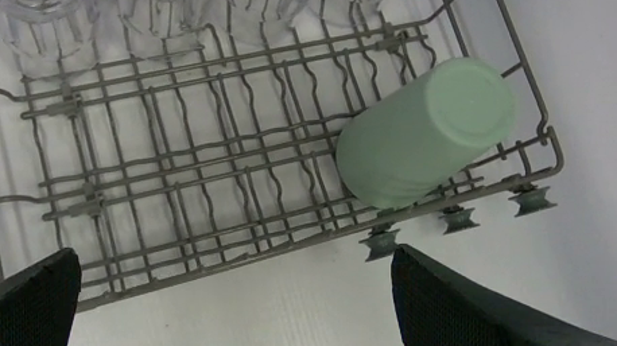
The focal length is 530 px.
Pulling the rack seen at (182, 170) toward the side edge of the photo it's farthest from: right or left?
right
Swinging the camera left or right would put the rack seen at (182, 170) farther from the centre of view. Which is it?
right
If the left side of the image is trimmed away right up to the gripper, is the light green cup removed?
no
